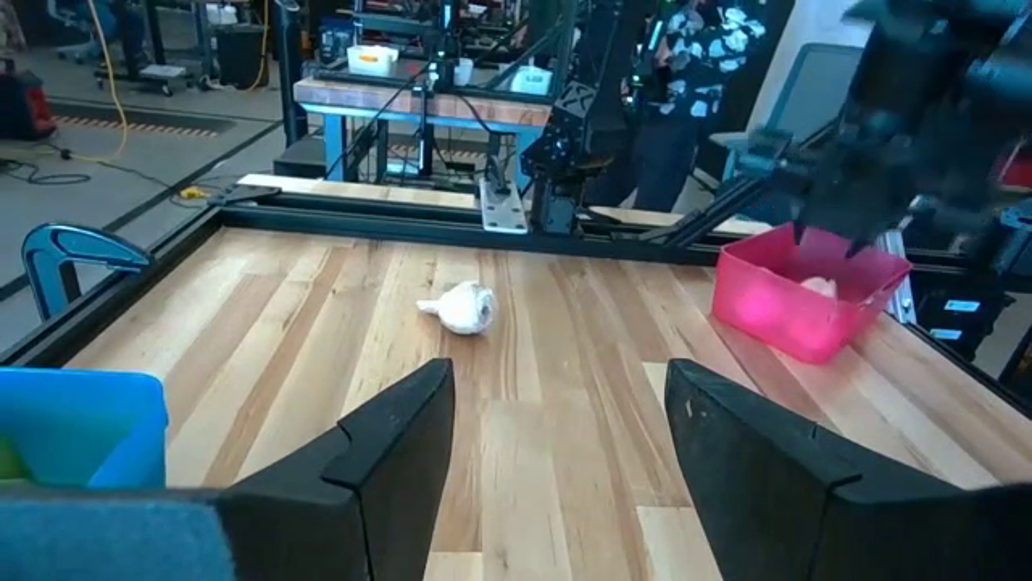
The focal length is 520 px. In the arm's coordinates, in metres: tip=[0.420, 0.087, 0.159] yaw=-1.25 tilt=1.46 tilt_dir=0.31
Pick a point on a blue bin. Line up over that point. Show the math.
Blue bin: pixel (84, 418)
Spot straight below the gripper: below the picture
Gap right in the picture ≈ -0.210 m
Gap up in the picture ≈ 0.107 m
Picture right, in the arm's axes = (cos(yaw), sin(yaw)) = (cos(-1.25), sin(-1.25)) = (0.315, -0.949)
Picture up, in the arm's axes = (-sin(yaw), cos(yaw)) = (0.949, 0.315)
Move = gap right · picture right + gap up · picture up = -0.210 · (0.315, -0.949) + 0.107 · (0.949, 0.315) = (0.035, 0.233) m
Target = tip + move = (0.420, 0.087) + (0.035, 0.233) = (0.455, 0.320) m
Distance to move = √(0.035² + 0.233²) = 0.236 m
Already lined up (within 0.02 m)? 0.236 ≥ 0.02, so no
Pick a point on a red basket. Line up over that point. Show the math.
Red basket: pixel (803, 321)
Spot straight below the gripper: below the picture
Gap right in the picture ≈ 0.242 m
Gap up in the picture ≈ 0.297 m
Picture right, in the arm's axes = (cos(yaw), sin(yaw)) = (cos(-1.25), sin(-1.25)) = (0.315, -0.949)
Picture up, in the arm's axes = (-sin(yaw), cos(yaw)) = (0.949, 0.315)
Move = gap right · picture right + gap up · picture up = 0.242 · (0.315, -0.949) + 0.297 · (0.949, 0.315) = (0.358, -0.136) m
Target = tip + move = (0.420, 0.087) + (0.358, -0.136) = (0.778, -0.049) m
Distance to move = √(0.358² + (-0.136)²) = 0.383 m
Already lined up (within 0.02 m)? 0.383 ≥ 0.02, so no
